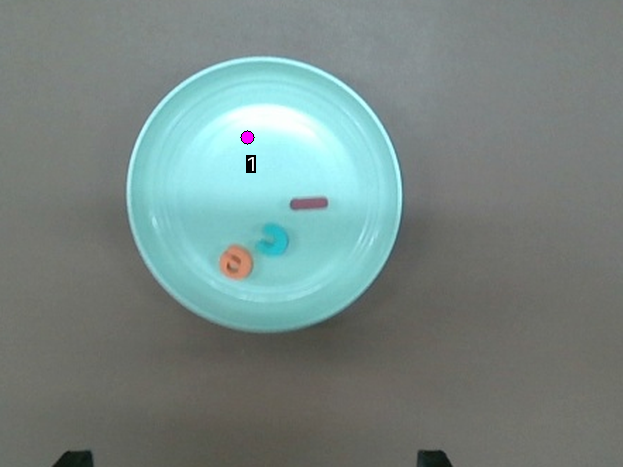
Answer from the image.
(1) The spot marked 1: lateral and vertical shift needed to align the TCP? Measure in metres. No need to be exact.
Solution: Left: 0.02 metres / up: 0.13 metres.
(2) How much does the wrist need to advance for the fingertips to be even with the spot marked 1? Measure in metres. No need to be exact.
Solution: 0.24 metres.
